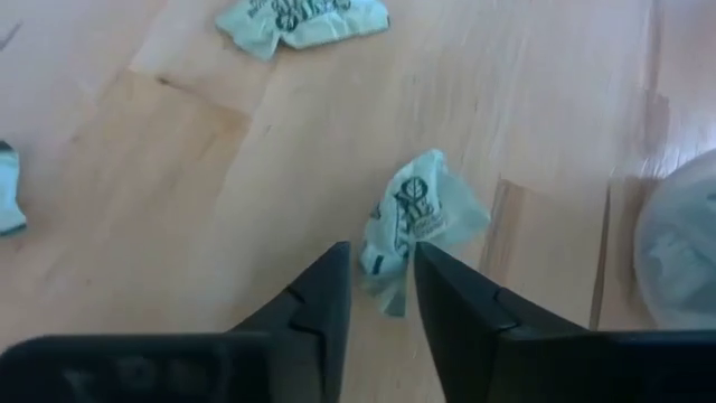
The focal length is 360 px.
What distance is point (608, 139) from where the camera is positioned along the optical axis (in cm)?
14.3

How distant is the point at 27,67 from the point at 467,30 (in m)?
0.150

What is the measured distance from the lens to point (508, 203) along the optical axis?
0.128m

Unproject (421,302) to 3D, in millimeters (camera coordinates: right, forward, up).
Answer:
(18, 99, -28)

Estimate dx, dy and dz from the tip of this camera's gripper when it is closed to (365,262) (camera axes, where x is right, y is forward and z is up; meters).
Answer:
(-0.008, 0.002, -0.001)

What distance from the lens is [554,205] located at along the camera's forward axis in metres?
0.131

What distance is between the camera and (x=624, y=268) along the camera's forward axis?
0.427 ft

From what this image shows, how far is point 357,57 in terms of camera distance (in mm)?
131

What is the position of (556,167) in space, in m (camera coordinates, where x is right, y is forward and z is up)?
(0.075, 0.135, 0.012)

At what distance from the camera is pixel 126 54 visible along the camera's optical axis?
0.382 feet

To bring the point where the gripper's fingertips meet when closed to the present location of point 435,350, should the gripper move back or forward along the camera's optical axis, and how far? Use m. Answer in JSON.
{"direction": "back", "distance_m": 0.020}

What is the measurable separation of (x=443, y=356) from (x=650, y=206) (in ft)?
0.321

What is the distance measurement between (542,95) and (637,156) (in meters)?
0.045

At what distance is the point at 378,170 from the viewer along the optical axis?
12.2cm

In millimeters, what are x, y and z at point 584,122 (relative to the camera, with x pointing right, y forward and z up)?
(90, 142, 30)

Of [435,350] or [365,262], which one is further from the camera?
[365,262]

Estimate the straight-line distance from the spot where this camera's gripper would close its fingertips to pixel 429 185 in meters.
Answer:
0.026

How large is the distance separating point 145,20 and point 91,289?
0.284 feet

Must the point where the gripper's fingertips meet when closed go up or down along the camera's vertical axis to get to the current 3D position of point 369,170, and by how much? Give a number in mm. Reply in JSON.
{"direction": "up", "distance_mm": 28}

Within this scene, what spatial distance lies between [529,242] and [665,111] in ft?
0.295

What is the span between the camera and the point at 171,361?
0.036 m

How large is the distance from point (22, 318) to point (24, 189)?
3.5 centimetres

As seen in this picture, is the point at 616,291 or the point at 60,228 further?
the point at 616,291

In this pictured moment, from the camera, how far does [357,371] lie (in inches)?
4.20
